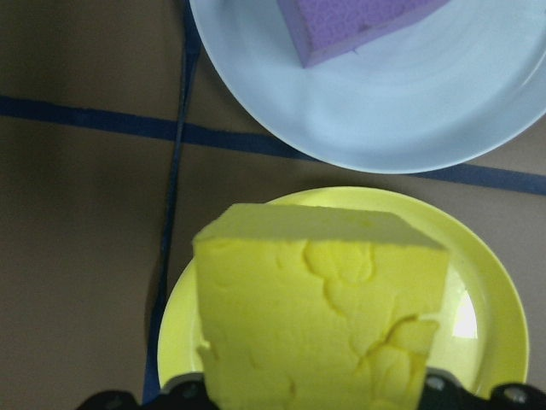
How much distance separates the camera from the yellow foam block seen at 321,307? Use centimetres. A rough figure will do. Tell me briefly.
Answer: 9 cm from the camera.
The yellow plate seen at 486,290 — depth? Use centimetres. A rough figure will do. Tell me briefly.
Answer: Depth: 21 cm.
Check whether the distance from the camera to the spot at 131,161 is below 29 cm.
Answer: yep
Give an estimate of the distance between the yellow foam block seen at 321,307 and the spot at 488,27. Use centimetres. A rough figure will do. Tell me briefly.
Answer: 18 cm
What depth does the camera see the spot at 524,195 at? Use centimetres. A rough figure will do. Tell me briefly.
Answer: About 21 cm from the camera.
